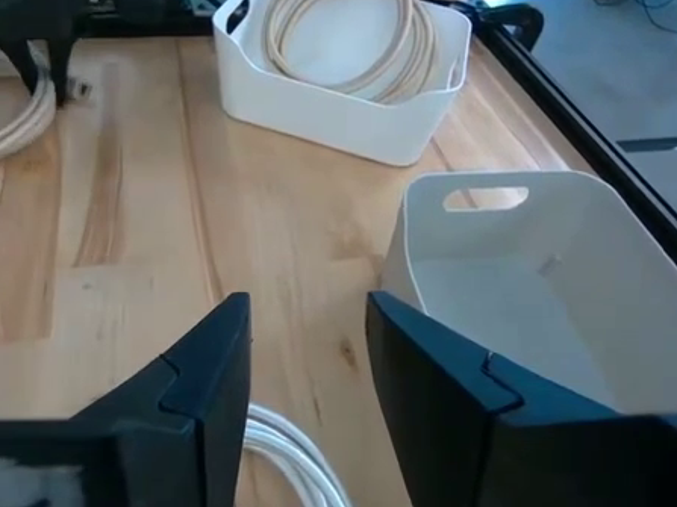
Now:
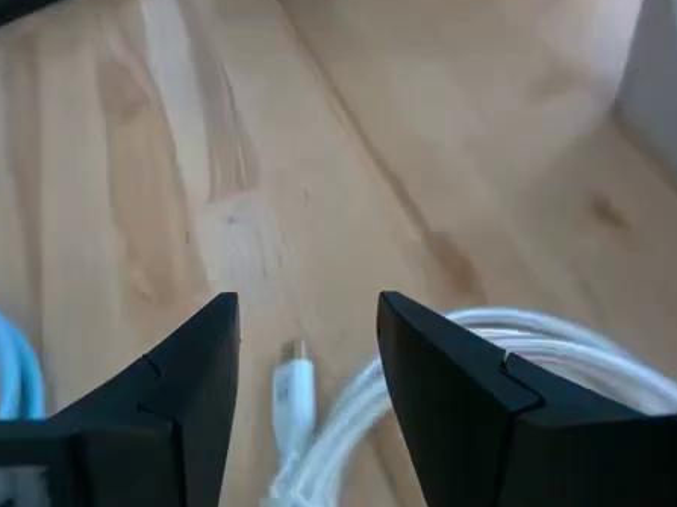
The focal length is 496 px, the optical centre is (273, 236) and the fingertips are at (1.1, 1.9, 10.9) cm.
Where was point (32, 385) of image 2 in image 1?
out of view
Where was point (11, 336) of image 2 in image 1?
out of view
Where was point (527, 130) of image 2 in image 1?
[321, 277]
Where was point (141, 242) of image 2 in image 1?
[4, 284]
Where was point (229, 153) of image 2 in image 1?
[102, 230]
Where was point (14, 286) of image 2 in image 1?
out of view
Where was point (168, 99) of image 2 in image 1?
[67, 167]
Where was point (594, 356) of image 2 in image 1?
[308, 463]
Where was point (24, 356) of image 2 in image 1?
out of view
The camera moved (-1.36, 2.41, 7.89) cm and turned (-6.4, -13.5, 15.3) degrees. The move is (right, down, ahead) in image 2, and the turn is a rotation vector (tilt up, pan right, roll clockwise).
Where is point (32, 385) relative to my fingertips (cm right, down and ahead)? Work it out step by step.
Same point in image 1: out of view, so can't triangulate
Estimated depth ≈ 21.8 cm
Right of the camera = (x - centre x) * depth / focal length = (32 - 273) * 21.8 / 496 = -10.6 cm
Down from the camera = (y - centre y) * depth / focal length = (385 - 236) * 21.8 / 496 = 6.5 cm
Offset = (right, down, depth) - fingertips = (-10.6, 6.5, 21.8) - (1.1, 1.9, 10.9) = (-11.7, 4.6, 10.9) cm
Between the fingers? no
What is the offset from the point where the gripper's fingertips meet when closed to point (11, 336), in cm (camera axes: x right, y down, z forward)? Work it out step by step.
Same point in image 1: out of view, so can't triangulate
Estimated depth ≈ 22.7 cm
Right of the camera = (x - centre x) * depth / focal length = (11 - 273) * 22.7 / 496 = -12.0 cm
Down from the camera = (y - centre y) * depth / focal length = (336 - 236) * 22.7 / 496 = 4.6 cm
Offset = (right, down, depth) - fingertips = (-12.0, 4.6, 22.7) - (1.1, 1.9, 10.9) = (-13.1, 2.7, 11.8) cm
Between the fingers? no
